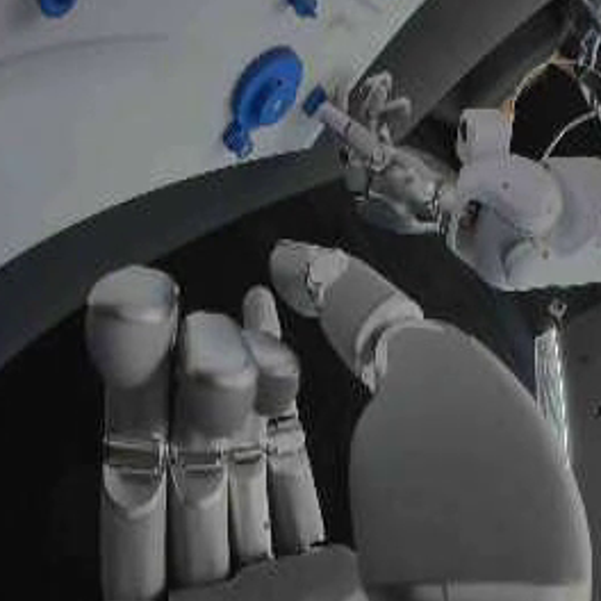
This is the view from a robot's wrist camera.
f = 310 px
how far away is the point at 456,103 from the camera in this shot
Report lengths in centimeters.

109.9

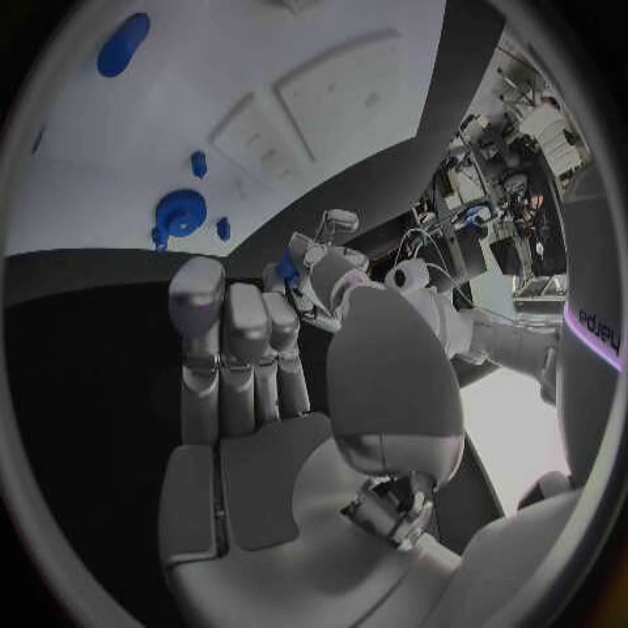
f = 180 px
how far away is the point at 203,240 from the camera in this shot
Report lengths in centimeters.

24.9

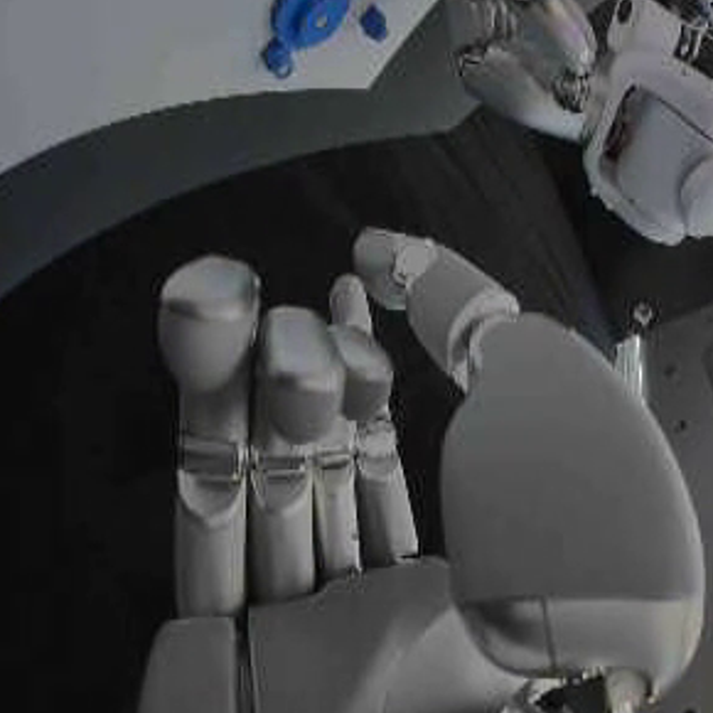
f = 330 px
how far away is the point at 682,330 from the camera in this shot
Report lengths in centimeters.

195.4

